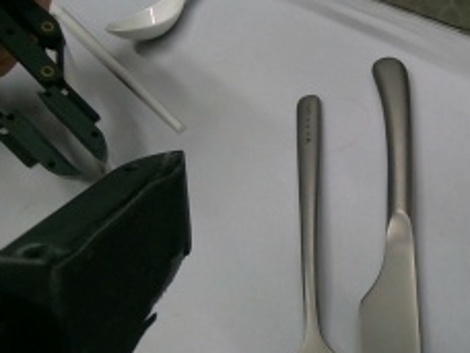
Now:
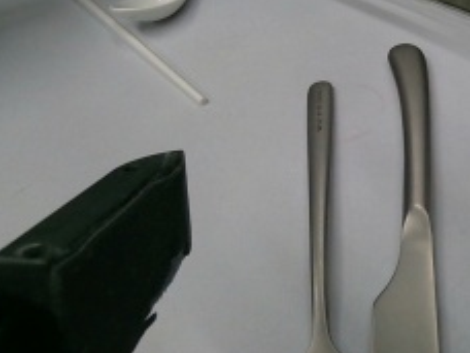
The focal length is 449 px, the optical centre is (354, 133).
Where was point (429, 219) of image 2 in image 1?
[411, 223]
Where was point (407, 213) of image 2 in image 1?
[390, 218]
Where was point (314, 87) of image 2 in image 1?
[302, 101]
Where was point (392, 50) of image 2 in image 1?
[376, 63]
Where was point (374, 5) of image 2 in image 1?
[358, 19]
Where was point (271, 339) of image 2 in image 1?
[266, 339]
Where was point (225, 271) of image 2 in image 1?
[222, 277]
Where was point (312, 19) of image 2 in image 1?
[299, 35]
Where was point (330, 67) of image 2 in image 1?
[317, 81]
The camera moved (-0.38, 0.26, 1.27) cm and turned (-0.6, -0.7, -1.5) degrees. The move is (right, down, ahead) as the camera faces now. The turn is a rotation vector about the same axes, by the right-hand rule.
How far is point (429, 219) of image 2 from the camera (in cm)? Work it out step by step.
Match in image 1: (411, 223)
Lens distortion: small
Without the rotation = (411, 223) rotated by (0.6, 0.7, 1.5) degrees = (414, 220)
Parallax in x = 414 - 429 = -15 px
Pixels from centre = 414 - 354 = 60 px
Depth = (focal length * move right - pixels from centre * move ahead) / parallax = (449 * (-0.38) - 60 * 1.27) / (-15) = (-170.62 - 76.2) / (-15) = -246.82 / (-15) = 16.5 cm
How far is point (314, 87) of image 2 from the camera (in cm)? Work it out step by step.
Match in image 1: (302, 101)
Lens distortion: small
Without the rotation = (302, 101) rotated by (0.6, 0.7, 1.5) degrees = (308, 95)
Parallax in y = 95 - 87 = 8 px, too small to triangulate
Depth by eye ~ 23.1 cm
